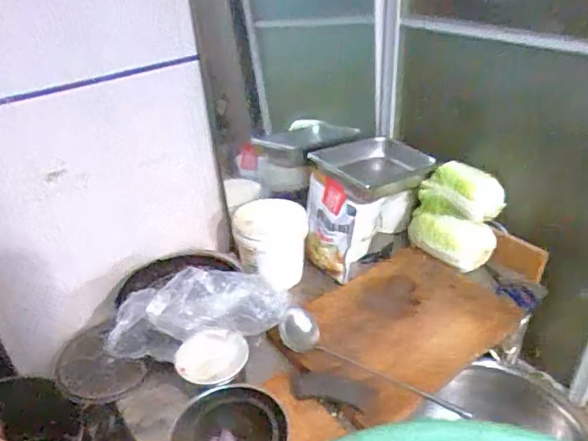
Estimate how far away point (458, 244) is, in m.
1.37
